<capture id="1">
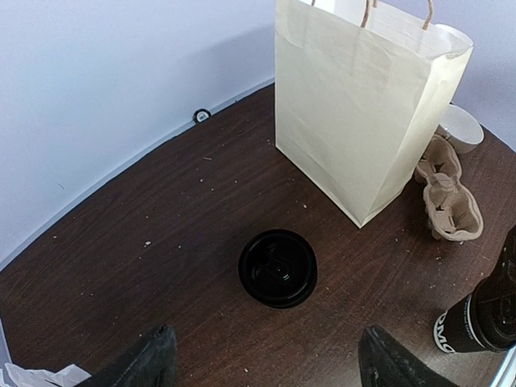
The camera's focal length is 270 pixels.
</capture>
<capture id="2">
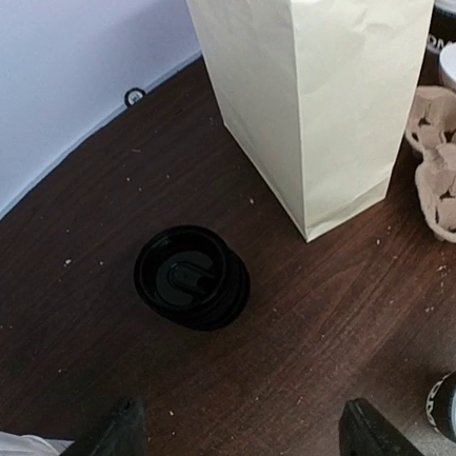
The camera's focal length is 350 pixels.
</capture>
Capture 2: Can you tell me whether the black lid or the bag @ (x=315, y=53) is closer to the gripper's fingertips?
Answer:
the bag
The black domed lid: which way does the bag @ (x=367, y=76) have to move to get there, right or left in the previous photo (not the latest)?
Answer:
left
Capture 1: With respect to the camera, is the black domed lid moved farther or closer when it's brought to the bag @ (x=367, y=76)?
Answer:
closer
